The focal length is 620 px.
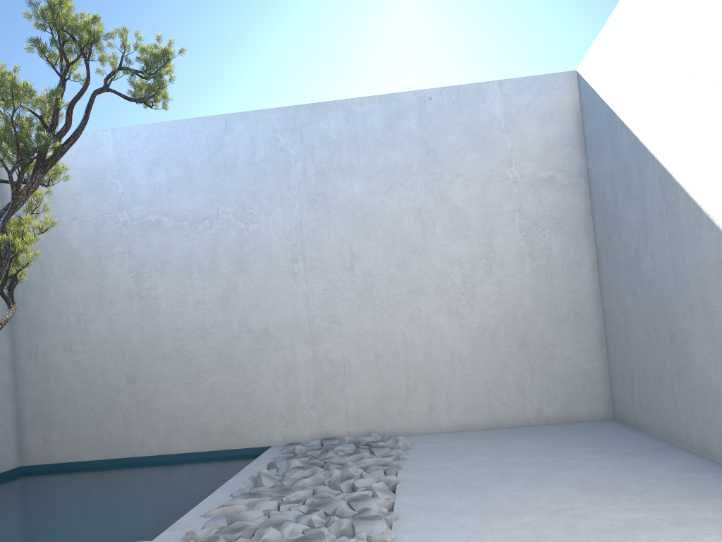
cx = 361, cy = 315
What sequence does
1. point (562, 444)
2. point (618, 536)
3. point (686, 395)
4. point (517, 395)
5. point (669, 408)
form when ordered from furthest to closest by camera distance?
point (517, 395), point (562, 444), point (669, 408), point (686, 395), point (618, 536)

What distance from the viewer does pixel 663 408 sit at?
12.6 feet

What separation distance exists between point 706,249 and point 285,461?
2.79m

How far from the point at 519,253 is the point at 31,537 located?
12.4 feet

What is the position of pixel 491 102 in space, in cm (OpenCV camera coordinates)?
(105, -171, 498)

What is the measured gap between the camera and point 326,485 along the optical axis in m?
3.46

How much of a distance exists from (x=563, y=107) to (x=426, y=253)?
158 cm

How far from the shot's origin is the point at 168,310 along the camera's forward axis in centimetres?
516

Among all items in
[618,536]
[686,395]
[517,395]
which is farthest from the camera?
[517,395]

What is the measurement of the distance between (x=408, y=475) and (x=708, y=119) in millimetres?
2366

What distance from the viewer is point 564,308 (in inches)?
193

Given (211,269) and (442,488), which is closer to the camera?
(442,488)

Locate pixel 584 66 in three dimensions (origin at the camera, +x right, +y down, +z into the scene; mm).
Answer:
(1695, -1894, 4736)

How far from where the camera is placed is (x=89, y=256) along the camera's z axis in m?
5.22

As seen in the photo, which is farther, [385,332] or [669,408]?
[385,332]

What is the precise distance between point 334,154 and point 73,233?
7.53 ft

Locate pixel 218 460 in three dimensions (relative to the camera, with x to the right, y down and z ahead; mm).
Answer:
(-1120, 1130, 4893)

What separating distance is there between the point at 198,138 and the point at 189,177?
0.33 metres

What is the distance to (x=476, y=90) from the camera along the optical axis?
4999mm

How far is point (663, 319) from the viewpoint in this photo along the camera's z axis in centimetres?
371

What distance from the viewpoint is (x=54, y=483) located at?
4.58m

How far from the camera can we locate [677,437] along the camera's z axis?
366cm

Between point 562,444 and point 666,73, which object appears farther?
point 562,444
